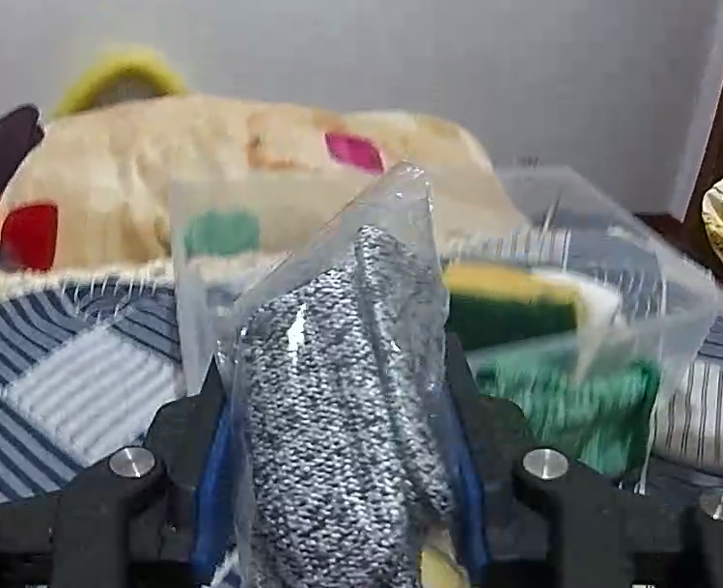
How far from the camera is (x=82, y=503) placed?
0.070m

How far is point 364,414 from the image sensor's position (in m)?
0.088

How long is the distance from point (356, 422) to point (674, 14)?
2.293 m

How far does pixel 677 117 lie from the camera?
2053 millimetres

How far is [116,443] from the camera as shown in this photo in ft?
0.814

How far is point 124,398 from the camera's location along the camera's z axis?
273 mm

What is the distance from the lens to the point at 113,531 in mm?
66

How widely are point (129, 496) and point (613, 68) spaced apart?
2140 mm

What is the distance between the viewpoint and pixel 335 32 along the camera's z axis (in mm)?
1494

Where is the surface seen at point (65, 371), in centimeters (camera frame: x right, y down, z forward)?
(-15.2, 4.4, 28.0)

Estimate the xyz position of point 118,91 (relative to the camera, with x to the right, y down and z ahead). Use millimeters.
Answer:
(-629, -508, 1374)

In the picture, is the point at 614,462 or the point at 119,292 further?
the point at 119,292

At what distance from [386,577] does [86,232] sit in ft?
1.983

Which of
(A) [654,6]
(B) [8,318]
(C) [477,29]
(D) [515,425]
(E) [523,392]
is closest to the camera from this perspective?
(D) [515,425]

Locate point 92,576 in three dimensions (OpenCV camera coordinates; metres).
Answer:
(-0.030, 0.034, 0.058)

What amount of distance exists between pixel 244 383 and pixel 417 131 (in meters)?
0.878

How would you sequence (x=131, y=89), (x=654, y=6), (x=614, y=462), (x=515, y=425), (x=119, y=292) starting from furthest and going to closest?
(x=654, y=6) → (x=131, y=89) → (x=119, y=292) → (x=614, y=462) → (x=515, y=425)

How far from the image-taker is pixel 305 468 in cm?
8.5

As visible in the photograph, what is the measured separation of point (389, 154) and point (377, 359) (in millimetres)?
795

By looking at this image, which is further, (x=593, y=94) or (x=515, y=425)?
(x=593, y=94)

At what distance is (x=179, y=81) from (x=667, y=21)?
1.706m

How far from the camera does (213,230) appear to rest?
1.046 feet

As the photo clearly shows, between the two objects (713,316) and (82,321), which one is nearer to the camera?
(713,316)
